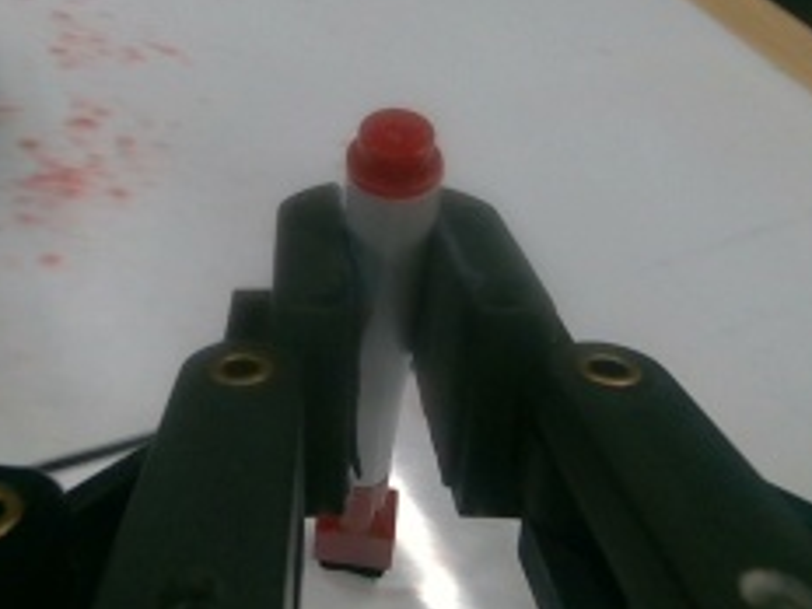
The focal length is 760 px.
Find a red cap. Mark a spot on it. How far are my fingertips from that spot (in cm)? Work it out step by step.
Where the fingertips would meet: pixel (377, 275), depth ≈ 11.2 cm
Red cap: pixel (393, 152), depth ≈ 8.7 cm
Forward = object depth − fingertip depth = 8.7 − 11.2 = -2.5 cm
Right of the fingertips ≈ 0.0 cm
Down from the fingertips ≈ -1.5 cm
Straight-line distance = √(forward² + right² + down²) = √((-2.5)² + 0.0² + (-1.5)²) = 2.9 cm
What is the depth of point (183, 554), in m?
0.05
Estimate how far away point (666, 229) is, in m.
0.27
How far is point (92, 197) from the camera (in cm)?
23.5
